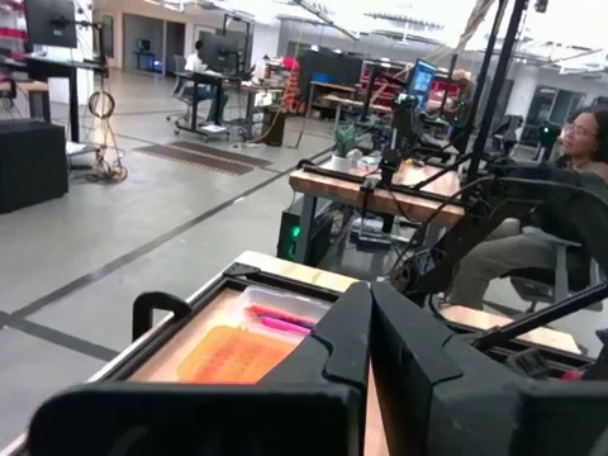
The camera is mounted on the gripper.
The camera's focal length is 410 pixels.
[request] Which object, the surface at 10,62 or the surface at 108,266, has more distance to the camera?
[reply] the surface at 10,62
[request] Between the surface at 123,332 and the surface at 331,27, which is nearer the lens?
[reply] the surface at 123,332
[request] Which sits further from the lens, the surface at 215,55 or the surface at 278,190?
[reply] the surface at 215,55
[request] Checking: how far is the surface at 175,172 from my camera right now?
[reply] 474 centimeters
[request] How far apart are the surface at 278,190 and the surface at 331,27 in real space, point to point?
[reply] 241 centimeters
